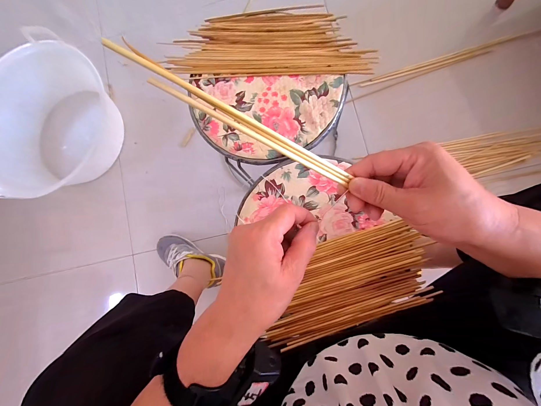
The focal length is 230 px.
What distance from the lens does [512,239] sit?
0.550 ft

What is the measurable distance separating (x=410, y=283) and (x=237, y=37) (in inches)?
20.40

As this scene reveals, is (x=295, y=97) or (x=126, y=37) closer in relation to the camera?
(x=295, y=97)

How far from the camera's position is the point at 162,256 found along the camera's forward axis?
0.69m

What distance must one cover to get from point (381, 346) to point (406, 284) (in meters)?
0.11

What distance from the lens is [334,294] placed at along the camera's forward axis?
0.36 metres

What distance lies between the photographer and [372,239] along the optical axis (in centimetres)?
35.9

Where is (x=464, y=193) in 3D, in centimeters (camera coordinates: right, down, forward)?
(14.2, -0.7, 16.6)

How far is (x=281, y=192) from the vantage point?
38.4cm

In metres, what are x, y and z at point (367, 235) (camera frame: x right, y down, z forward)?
(0.153, 0.051, 0.360)

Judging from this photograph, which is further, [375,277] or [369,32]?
[369,32]

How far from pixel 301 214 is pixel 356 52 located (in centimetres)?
34.1

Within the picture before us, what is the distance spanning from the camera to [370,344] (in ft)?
0.96

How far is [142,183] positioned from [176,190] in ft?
0.41

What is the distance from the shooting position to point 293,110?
0.40m

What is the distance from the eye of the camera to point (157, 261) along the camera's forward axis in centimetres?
74.8

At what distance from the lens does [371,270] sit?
359 millimetres

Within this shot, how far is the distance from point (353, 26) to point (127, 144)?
0.85m

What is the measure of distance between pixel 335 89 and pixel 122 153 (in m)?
0.74

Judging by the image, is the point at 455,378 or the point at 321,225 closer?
the point at 455,378

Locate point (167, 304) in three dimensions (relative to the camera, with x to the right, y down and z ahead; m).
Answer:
(-0.178, 0.175, 0.392)

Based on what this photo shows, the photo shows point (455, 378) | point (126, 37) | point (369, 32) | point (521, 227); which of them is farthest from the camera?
point (126, 37)

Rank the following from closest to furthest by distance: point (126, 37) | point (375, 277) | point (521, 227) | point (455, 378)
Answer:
1. point (521, 227)
2. point (455, 378)
3. point (375, 277)
4. point (126, 37)
